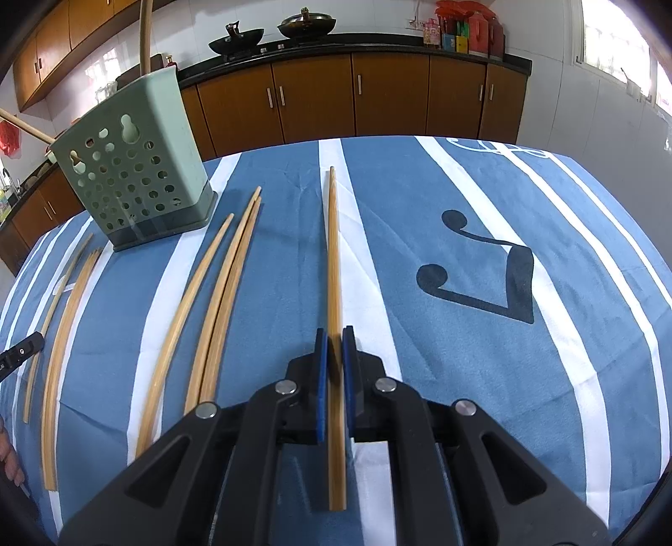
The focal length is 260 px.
Camera-to-bamboo chopstick located at (333, 251) range?
Roughly 0.166 meters.
Depth-wise, the holder located at (139, 167) or the point at (258, 157): which comes first?
The holder located at (139, 167).
Judging from the image, how far is the bamboo chopstick located at (333, 251) from the holder located at (139, 167)?
Roughly 0.170 meters.
Depth estimate for the point at (297, 167), please.
Roughly 0.258 meters.
What's the camera depth reading for the point at (407, 310)?
Roughly 0.139 meters.
Estimate the camera's range to the point at (406, 394).
Roughly 0.073 meters.
